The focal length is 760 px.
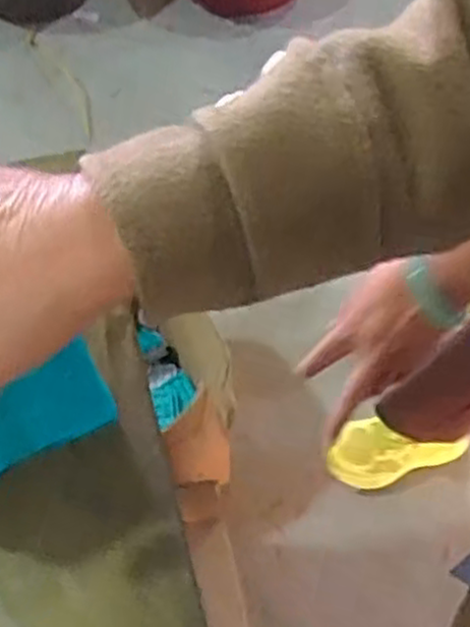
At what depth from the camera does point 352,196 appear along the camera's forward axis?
0.297m

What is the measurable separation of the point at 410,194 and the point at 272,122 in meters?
0.064

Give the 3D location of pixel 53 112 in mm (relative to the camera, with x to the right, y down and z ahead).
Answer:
(-367, -391, 1648)

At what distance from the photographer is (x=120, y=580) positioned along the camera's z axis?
38.5 centimetres

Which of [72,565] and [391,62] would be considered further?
[72,565]

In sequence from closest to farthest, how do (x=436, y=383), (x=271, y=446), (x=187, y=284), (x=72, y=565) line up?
(x=187, y=284) < (x=72, y=565) < (x=436, y=383) < (x=271, y=446)

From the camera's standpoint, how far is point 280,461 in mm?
1174

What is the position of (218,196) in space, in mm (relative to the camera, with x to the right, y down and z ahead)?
(-6, -39, 284)

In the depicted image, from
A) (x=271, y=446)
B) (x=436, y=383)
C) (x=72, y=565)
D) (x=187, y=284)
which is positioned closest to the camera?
(x=187, y=284)

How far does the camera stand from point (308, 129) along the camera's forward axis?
0.941ft

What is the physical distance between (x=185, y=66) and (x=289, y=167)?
4.721 feet

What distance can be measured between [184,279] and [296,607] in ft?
2.831

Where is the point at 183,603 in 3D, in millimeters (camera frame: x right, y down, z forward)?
(-27, 152, 380)

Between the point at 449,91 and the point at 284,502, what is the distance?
91.3 centimetres

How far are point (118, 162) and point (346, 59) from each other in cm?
9.4

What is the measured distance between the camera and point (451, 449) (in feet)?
3.750

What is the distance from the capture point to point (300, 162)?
285 mm

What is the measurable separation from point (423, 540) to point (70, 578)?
2.901ft

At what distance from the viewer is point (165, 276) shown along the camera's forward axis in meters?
0.288

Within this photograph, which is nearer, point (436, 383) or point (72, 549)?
point (72, 549)

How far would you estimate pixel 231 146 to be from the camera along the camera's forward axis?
11.20 inches

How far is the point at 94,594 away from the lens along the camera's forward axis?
381mm
